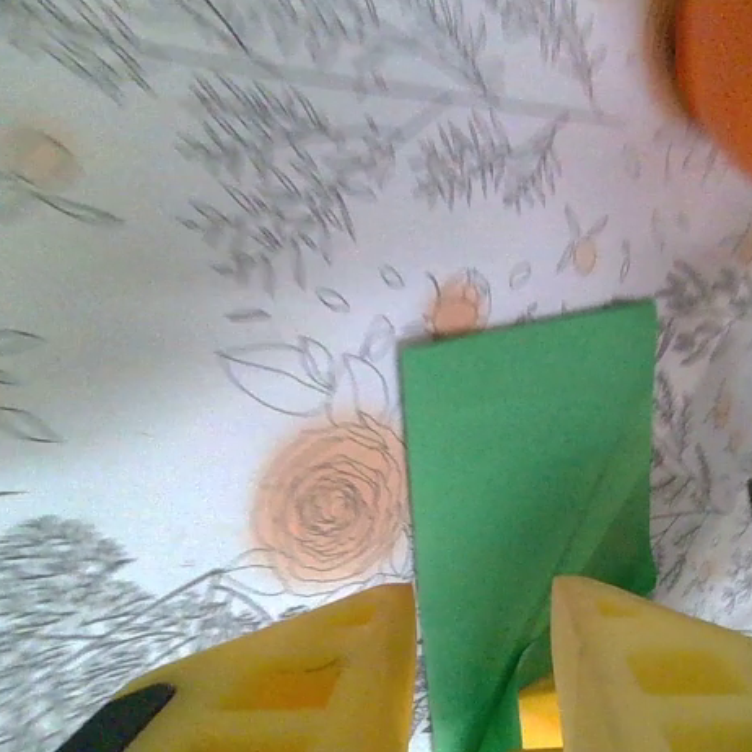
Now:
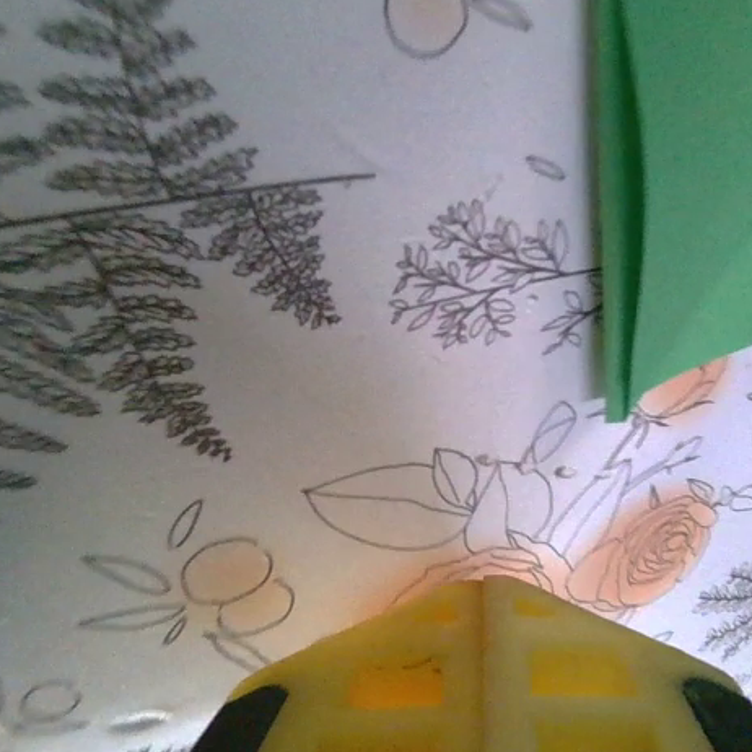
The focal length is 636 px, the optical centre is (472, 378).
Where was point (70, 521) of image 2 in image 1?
out of view
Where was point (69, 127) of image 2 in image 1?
out of view
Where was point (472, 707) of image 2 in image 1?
on the gripper
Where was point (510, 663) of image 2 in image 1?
on the gripper
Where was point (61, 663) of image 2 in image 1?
out of view
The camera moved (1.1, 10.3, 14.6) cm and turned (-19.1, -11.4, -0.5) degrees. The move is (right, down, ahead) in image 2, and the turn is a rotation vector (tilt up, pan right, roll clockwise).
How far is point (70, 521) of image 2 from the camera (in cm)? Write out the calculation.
Match in image 1: out of view, so can't triangulate
Depth by eye ≈ 6.6 cm
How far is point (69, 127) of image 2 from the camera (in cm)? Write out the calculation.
Match in image 1: out of view, so can't triangulate
Depth by eye ≈ 5.2 cm
